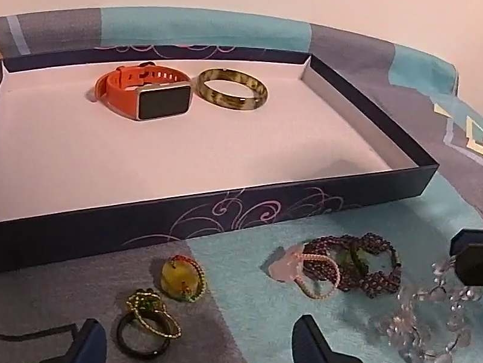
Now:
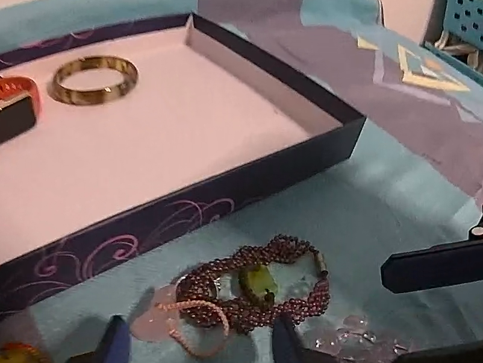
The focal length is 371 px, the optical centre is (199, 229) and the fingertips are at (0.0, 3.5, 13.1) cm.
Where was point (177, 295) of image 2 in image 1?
[303, 251]
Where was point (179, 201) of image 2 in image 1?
[313, 188]
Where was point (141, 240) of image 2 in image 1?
[282, 209]
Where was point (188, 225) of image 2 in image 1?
[312, 210]
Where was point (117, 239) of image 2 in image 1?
[269, 203]
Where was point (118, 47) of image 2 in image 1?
[250, 67]
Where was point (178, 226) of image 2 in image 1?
[306, 207]
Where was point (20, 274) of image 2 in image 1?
[203, 206]
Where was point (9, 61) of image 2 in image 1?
[162, 54]
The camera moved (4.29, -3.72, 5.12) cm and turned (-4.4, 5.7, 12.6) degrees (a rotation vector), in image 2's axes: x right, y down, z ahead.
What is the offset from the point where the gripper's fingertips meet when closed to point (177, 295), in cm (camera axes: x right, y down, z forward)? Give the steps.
Match in image 1: (303, 251)
Lens distortion: small
With the camera's turn undone = (303, 251) rotated by (4.4, -5.7, -12.6) degrees = (264, 204)
Parallax in y = 204 − 295 = -91 px
Pixels from centre = 204 − 229 = -25 px
Depth = (focal length × move down − pixels from centre × move ahead) ÷ parallax = (371 × (-3.72) − (-25) × 5.12) ÷ (-91) = (-1380.12 − (-128)) ÷ (-91) = -1252.12 ÷ (-91) = 13.8 cm
Right of the camera = (x − centre x) × depth ÷ focal length = (177 − 199) × 13.8 ÷ 371 = -0.8 cm
Down from the camera = (y − centre y) × depth ÷ focal length = (295 − 229) × 13.8 ÷ 371 = 2.5 cm
Offset = (right, down, depth) − fingertips = (-0.8, 2.5, 13.8) − (0.0, 3.5, 13.1) = (-0.8, -1.0, 0.7) cm
Is that point where the fingertips would close? maybe
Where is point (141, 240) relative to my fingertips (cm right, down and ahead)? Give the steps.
Match in image 1: (282, 209)
Lens distortion: small
With the camera's turn undone = (282, 209) rotated by (4.4, -5.7, -12.6) degrees = (235, 167)
Parallax in x = 235 − 141 = 94 px
Pixels from centre = 235 − 199 = 36 px
Depth = (focal length × move right − pixels from centre × move ahead) ÷ parallax = (371 × 4.29 − 36 × 5.12) ÷ 94 = (1591.59 − 184.32) ÷ 94 = 1407.27 ÷ 94 = 15.0 cm
Right of the camera = (x − centre x) × depth ÷ focal length = (141 − 199) × 15.0 ÷ 371 = -2.3 cm
Down from the camera = (y − centre y) × depth ÷ focal length = (240 − 229) × 15.0 ÷ 371 = 0.4 cm
Offset = (right, down, depth) − fingertips = (-2.3, 0.4, 15.0) − (0.0, 3.5, 13.1) = (-2.3, -3.1, 1.9) cm
Is that point where the fingertips would close? no
